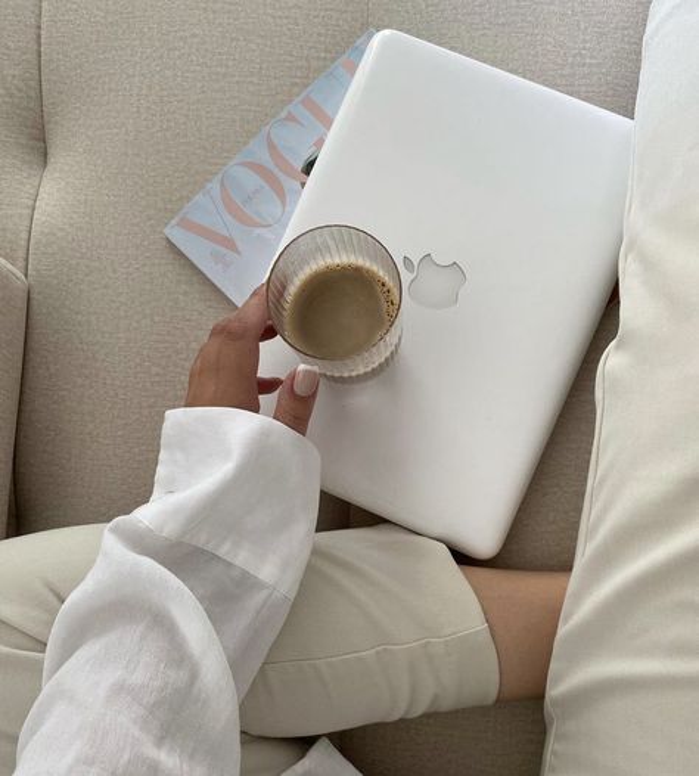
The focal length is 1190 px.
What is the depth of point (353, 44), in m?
0.885
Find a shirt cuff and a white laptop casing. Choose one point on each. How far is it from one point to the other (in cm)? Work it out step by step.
Shirt cuff: at (238, 490), depth: about 73.0 cm
White laptop casing: at (513, 292), depth: about 78.9 cm
Difference across the image: about 21.7 cm
Depth difference = 78.9 - 73.0 = 5.9 cm
Distance = sqrt(difference across the image^2 + depth difference^2) = sqrt(21.7^2 + 5.9^2) = 22.5 cm
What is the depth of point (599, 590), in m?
0.699
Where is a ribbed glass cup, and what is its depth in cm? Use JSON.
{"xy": [334, 255], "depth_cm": 77.4}
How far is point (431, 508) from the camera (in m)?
0.787
